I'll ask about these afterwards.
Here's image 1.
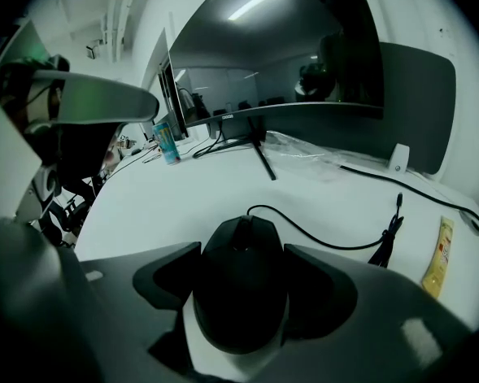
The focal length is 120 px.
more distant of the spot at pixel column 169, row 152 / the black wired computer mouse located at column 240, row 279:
the spot at pixel column 169, row 152
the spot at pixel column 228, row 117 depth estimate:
10.9 inches
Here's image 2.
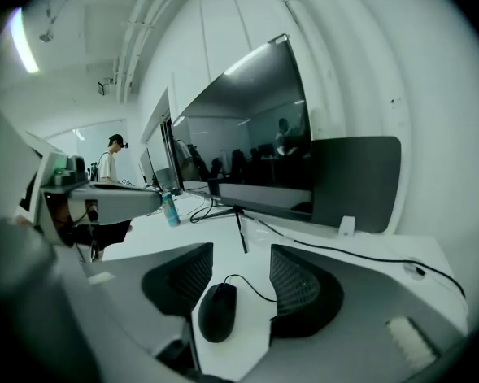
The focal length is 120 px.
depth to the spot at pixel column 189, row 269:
2.7 inches
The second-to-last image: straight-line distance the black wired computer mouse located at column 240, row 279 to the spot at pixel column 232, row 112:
12.4 inches
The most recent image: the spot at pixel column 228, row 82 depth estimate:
9.0 inches
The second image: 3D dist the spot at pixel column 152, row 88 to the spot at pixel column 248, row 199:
75.2 inches
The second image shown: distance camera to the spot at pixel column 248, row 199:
12.7 inches
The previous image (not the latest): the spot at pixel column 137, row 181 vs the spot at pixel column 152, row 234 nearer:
the spot at pixel column 152, row 234
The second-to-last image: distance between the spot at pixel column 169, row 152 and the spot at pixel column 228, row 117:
9.2 inches
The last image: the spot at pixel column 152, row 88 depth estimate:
42.4 inches
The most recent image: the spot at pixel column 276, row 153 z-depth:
8.9 inches
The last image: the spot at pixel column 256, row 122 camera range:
8.9 inches
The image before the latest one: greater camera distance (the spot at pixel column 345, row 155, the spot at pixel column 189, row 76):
the spot at pixel column 189, row 76
